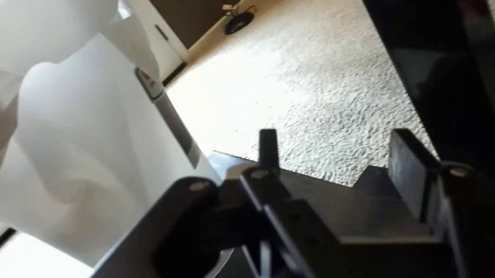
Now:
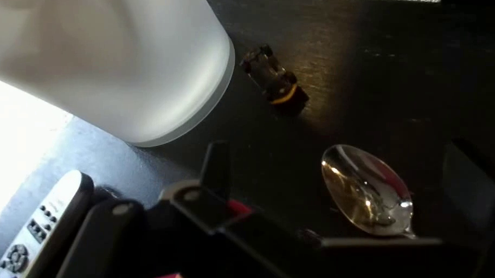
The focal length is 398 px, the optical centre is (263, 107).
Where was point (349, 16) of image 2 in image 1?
[333, 202]
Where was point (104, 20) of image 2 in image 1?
[126, 207]
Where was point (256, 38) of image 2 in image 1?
hidden
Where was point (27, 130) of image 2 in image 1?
hidden
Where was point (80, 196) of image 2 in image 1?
out of view
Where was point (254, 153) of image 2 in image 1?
out of view
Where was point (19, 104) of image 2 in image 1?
hidden
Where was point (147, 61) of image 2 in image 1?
hidden
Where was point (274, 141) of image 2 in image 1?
out of view
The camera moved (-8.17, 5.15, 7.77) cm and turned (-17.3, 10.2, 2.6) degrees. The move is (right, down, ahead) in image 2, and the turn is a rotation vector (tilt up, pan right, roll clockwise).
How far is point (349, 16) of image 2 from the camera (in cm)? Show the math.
In image 1: (333, 202)
Lens distortion: small
With the camera's turn undone = (333, 202) rotated by (17.3, -10.2, -2.6) degrees = (262, 78)
Shift in x = 262 - 349 = -87 px
Pixels from centre = 262 - 263 = -1 px
Depth = (focal length × move right - pixels from centre × move ahead) / shift = (398 × (-8.17) - (-1) × 7.77) / (-87) = (-3251.66 - (-7.77)) / (-87) = -3243.89 / (-87) = 37.3 cm
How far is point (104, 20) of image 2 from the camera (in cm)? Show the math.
In image 1: (126, 207)
Lens distortion: small
With the camera's turn undone = (126, 207) rotated by (17.3, -10.2, -2.6) degrees = (49, 96)
Shift in y = 96 - 20 = 76 px
Pixels from centre = 96 - 107 = -11 px
Depth = (focal length × move down - pixels from centre × move ahead) / shift = (398 × 5.15 - (-11) × 7.77) / 76 = (2049.7 - (-85.47)) / 76 = 2135.17 / 76 = 28.1 cm
